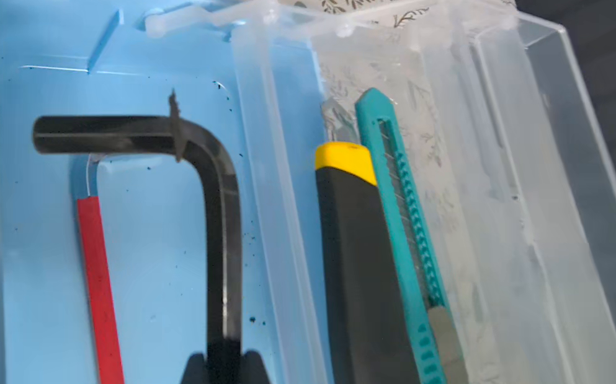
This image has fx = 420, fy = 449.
Of pixel <611, 15> and pixel <159, 368>, the camera is closer to pixel <159, 368>.
The actual distance between pixel <147, 319> and pixel <611, 15> is close to 0.655 m.
As for pixel <41, 376> and pixel <147, 319>, the farther away is pixel <147, 319>.
Pixel <386, 293> lies at a distance from pixel <41, 376> of about 0.151 m.
